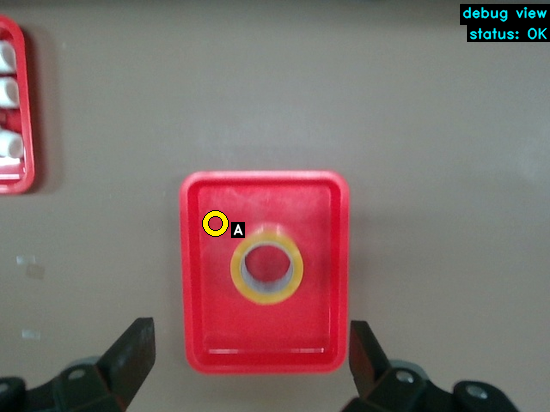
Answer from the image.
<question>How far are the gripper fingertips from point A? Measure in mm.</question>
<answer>397 millimeters from the fingertips.</answer>
